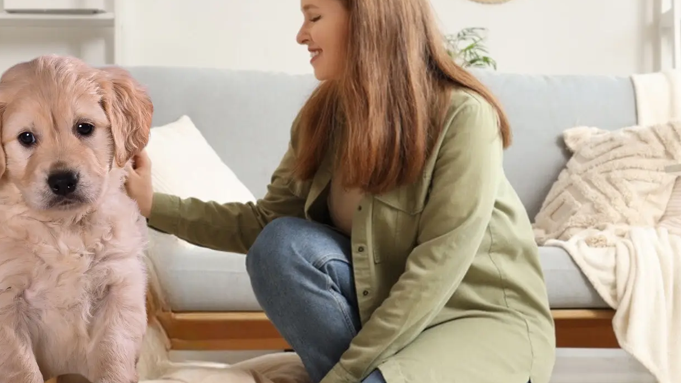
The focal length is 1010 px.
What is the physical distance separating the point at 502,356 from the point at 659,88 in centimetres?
164

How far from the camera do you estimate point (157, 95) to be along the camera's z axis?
2.82 m

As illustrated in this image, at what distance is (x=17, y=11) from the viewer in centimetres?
368

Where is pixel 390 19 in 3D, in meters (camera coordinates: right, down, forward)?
(0.08, -0.28, 1.65)

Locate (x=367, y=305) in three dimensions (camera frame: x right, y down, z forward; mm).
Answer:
(45, 189, 1674)

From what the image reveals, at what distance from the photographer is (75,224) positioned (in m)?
1.36

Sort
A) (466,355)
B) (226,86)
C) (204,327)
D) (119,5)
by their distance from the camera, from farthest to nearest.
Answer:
1. (119,5)
2. (226,86)
3. (204,327)
4. (466,355)

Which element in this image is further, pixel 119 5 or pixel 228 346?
pixel 119 5

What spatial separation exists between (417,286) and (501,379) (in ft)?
0.71

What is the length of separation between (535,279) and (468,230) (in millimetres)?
229

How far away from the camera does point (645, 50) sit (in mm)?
4033

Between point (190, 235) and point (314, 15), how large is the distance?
45 cm

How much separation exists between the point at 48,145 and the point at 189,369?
61cm

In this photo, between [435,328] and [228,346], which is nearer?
[435,328]

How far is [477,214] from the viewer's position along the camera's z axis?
5.28ft

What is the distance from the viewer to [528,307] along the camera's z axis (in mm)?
1734

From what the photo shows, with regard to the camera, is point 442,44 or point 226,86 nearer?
point 442,44

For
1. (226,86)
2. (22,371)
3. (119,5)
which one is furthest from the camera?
(119,5)

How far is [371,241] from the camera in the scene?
1676 mm

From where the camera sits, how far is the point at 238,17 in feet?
12.9

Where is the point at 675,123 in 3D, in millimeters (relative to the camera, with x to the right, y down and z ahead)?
(889, -181, 2732)

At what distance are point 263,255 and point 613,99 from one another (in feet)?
5.49

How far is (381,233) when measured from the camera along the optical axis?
169 centimetres
